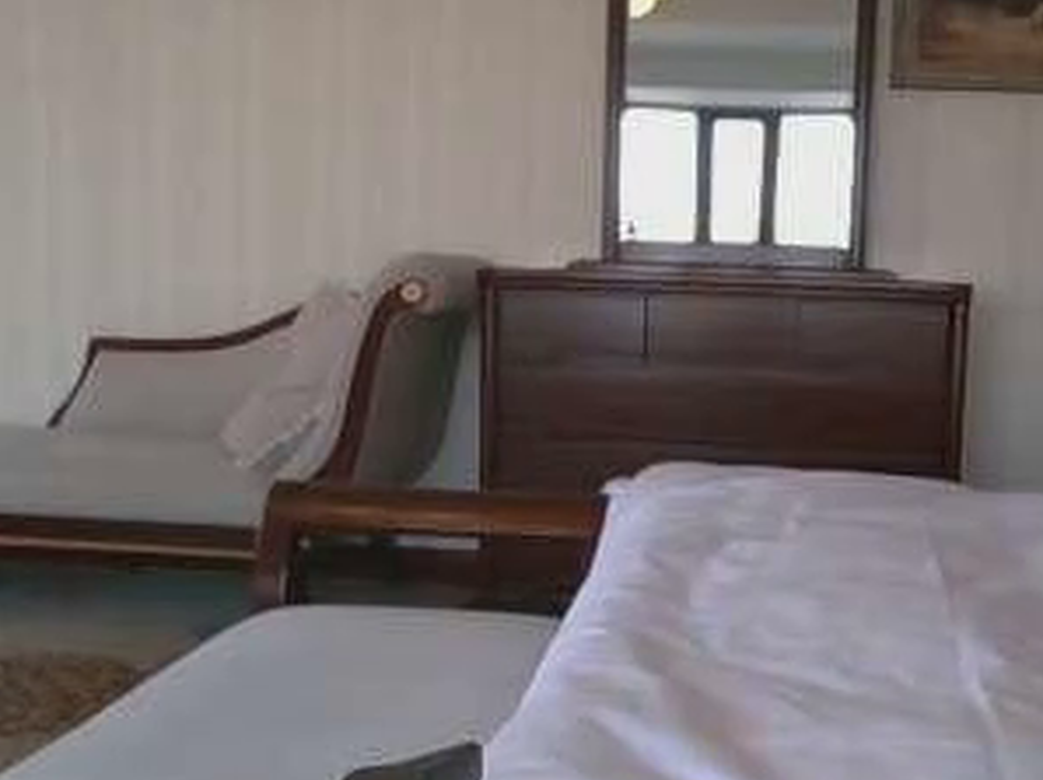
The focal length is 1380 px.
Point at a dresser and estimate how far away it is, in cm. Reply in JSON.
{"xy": [621, 369], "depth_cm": 324.3}
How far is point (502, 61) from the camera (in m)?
3.640
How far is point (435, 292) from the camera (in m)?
3.018
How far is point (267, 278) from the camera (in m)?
3.745
